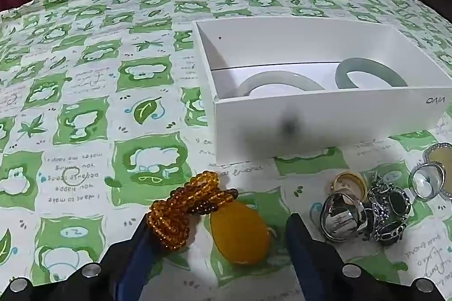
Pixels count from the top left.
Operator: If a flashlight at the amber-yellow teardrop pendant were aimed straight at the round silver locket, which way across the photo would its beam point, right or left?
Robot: Right.
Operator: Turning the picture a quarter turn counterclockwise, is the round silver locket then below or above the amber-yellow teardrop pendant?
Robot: Above.
